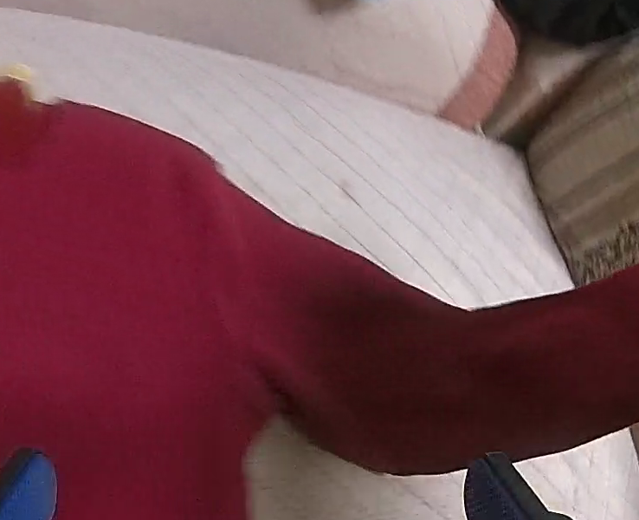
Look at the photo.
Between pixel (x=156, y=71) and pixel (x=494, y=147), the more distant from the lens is pixel (x=494, y=147).
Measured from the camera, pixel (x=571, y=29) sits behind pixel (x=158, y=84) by 193 mm.
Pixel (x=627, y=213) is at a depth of 583 mm.
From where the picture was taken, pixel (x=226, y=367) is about 277 mm away.
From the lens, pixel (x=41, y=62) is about 356 mm away.
